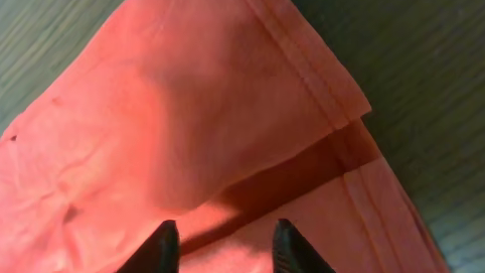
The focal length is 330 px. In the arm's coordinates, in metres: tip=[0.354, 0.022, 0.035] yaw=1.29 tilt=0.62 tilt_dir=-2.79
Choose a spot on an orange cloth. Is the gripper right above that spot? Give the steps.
Orange cloth: at (183, 128)
Spot straight below the gripper: (265, 218)
Error right in the picture ≈ -0.036 m
Error up in the picture ≈ 0.037 m
Picture right, in the arm's axes = (cos(yaw), sin(yaw)) = (cos(1.29), sin(1.29)) = (0.277, 0.961)
Picture up, in the arm's axes = (-sin(yaw), cos(yaw)) = (-0.961, 0.277)
Move = error right × picture right + error up × picture up = -0.036 × (0.277, 0.961) + 0.037 × (-0.961, 0.277) = (-0.046, -0.024) m
Goal = tip + move = (0.354, 0.022) + (-0.046, -0.024) = (0.308, -0.002) m
Length of the move = √((-0.046)² + (-0.024)²) = 0.052 m
Lined up (within 0.02 m)? 0.052 ≥ 0.02, so no
